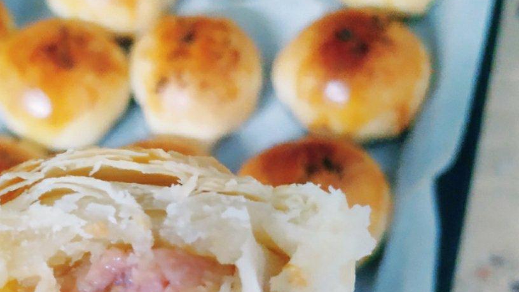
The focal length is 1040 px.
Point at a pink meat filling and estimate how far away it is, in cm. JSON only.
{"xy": [145, 289], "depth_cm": 14.5}
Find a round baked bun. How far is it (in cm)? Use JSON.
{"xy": [141, 287], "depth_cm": 14.5}
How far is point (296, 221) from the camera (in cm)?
14.5
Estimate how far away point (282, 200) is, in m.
0.147
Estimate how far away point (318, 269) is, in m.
0.143
